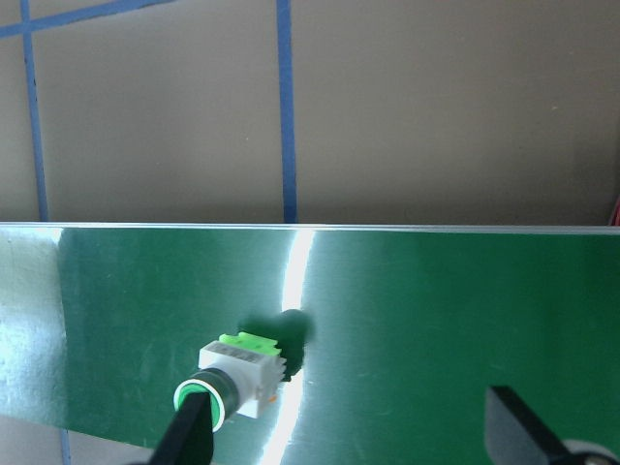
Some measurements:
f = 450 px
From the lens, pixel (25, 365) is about 33.0 centimetres away.
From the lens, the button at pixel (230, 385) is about 23.9 centimetres away.
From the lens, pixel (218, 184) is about 34.4 centimetres away.
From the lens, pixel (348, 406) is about 25.0 centimetres away.
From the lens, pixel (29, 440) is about 43.7 centimetres away.
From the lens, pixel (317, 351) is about 25.4 centimetres away.
